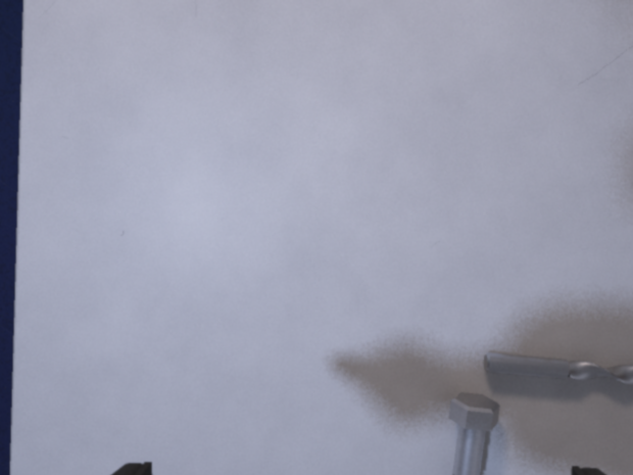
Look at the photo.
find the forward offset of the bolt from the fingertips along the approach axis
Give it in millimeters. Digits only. 98
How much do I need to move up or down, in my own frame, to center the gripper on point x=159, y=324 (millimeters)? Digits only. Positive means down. -6
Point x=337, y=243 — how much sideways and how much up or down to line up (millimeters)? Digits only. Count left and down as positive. (11, -43)
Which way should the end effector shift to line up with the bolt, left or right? right
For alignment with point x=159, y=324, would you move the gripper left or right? left
